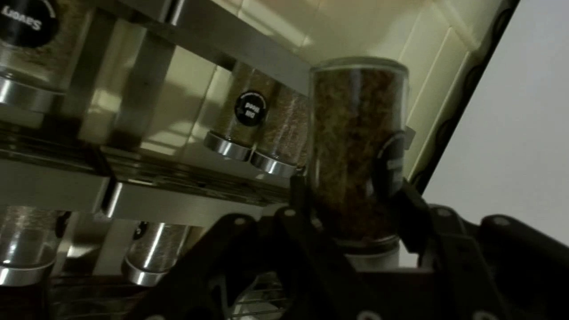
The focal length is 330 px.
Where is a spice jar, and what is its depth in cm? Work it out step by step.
Pixel: (230, 138)
Edges: (223, 105), (263, 121)
Size in pixels = √((263 - 223)² + (121 - 105)²) = 43 px
Actual size ≈ 3.8 cm
Depth = focal length × actual size / size in pixels = 330 × 3.8 / 43 = 29.2 cm
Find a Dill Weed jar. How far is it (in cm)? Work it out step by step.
Pixel: (358, 85)
Edges: (353, 252), (360, 57)
Size in pixels = √((360 - 353)² + (252 - 57)²) = 195 px
Actual size ≈ 8.0 cm
Depth = focal length × actual size / size in pixels = 330 × 8.0 / 195 = 13.5 cm
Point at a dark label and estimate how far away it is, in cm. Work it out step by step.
Pixel: (250, 103)
Edges: (250, 91), (250, 126)
Size in pixels = 126 - 91 = 35 px
Actual size ≈ 3.1 cm
Depth = focal length × actual size / size in pixels = 330 × 3.1 / 35 = 29.2 cm
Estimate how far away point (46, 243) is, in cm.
23.7
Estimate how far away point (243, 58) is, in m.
0.233
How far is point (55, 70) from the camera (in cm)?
18.5
